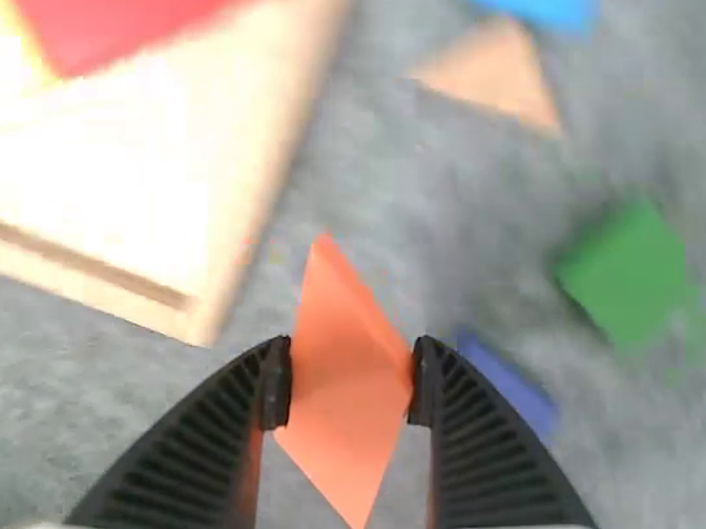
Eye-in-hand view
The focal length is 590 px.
What's the camera depth reading for pixel (135,173) in m? Reply in plain English.
Answer:
Relative to the camera, pixel (135,173) sits at a depth of 0.174m.
Nearer to camera: pixel (687,285), or pixel (240,498)? Reply in plain English.
Answer:
Weighing pixel (687,285) against pixel (240,498) for camera distance, the nearer is pixel (240,498).
Find the depth of pixel (192,516). (in m) Reply in plain English.
Answer:
The picture puts pixel (192,516) at a depth of 0.081m.
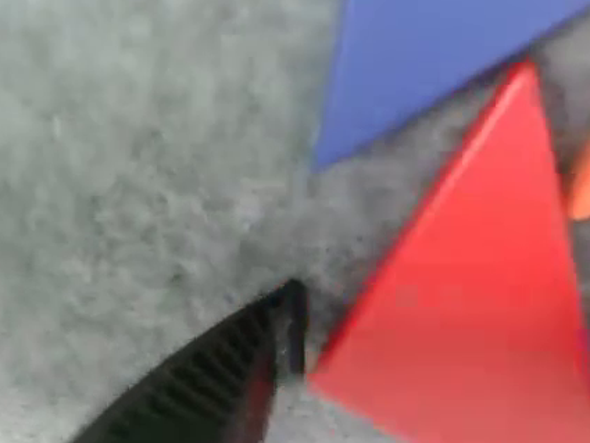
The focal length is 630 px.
What's the camera depth reading for pixel (45,160) in m? Reply in plain English.
Answer:
Relative to the camera, pixel (45,160) sits at a depth of 0.113m.
Nearer to camera: pixel (46,325), or pixel (340,154)? Reply in plain English.
Answer:
Weighing pixel (46,325) against pixel (340,154) for camera distance, the nearer is pixel (340,154).
Find the depth of pixel (115,261). (in m) Reply in plain English.
Answer:
The picture puts pixel (115,261) at a depth of 0.122m.
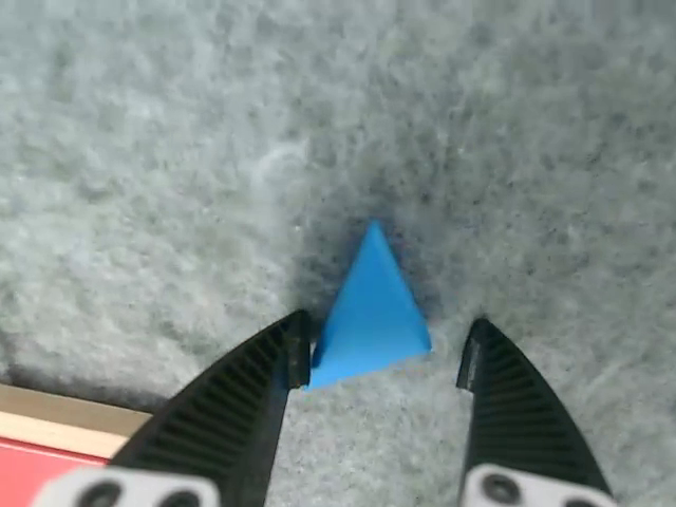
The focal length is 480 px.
What's the camera depth reading for pixel (606,204) in m? Reply in plain English.
Answer:
Relative to the camera, pixel (606,204) sits at a depth of 0.097m.
Nearer to camera: pixel (50,49), or pixel (593,427)? Reply in plain English.
Answer:
Weighing pixel (50,49) against pixel (593,427) for camera distance, the nearer is pixel (50,49).
Find the depth of pixel (482,323). (in m) Reply in plain English.
Answer:
The picture puts pixel (482,323) at a depth of 0.111m.
